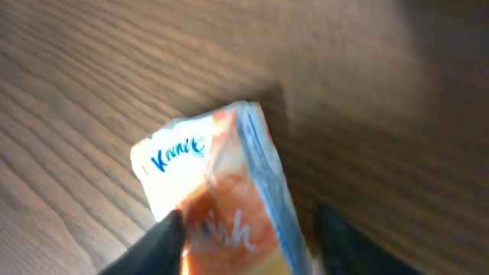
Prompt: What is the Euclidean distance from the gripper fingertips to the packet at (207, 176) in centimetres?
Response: 2.7 cm.

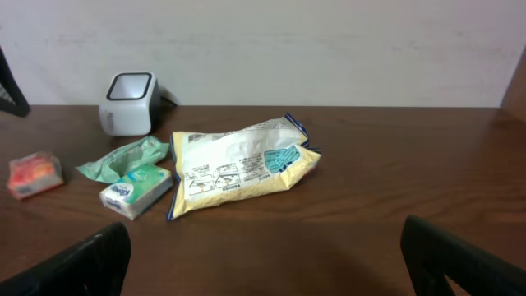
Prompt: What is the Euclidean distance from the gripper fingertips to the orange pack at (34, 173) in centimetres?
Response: 38.8 cm.

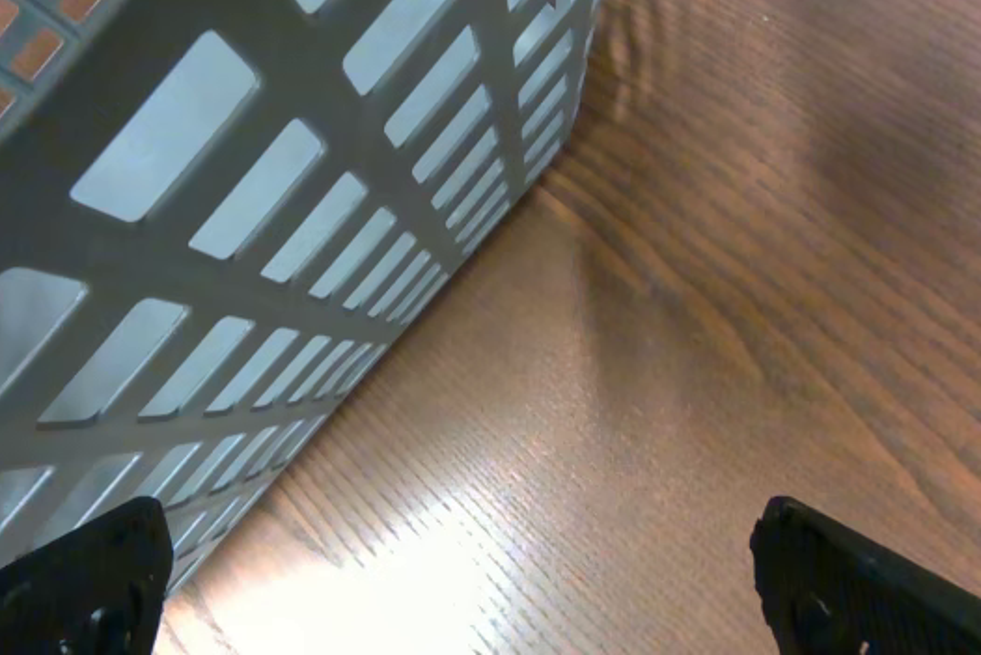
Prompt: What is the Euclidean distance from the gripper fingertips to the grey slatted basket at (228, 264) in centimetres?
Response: 5.7 cm.

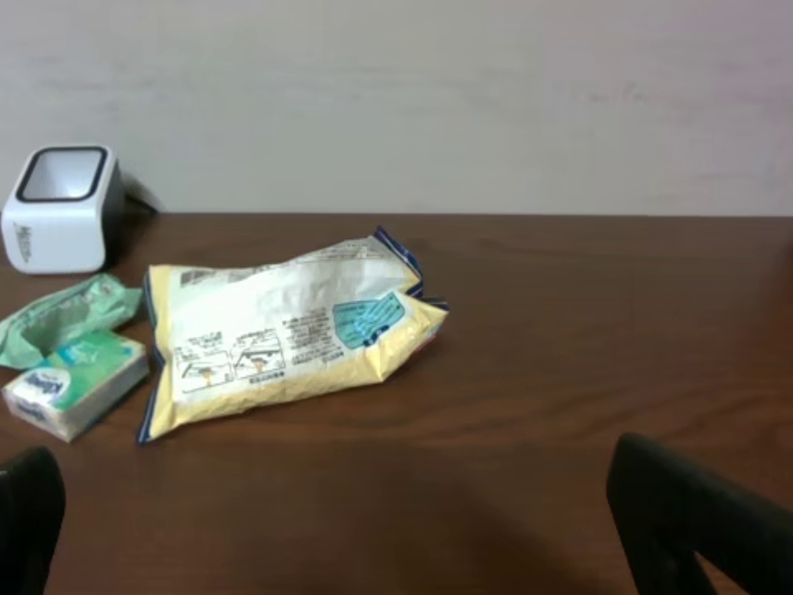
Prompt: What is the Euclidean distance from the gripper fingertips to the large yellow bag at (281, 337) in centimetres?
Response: 23.5 cm.

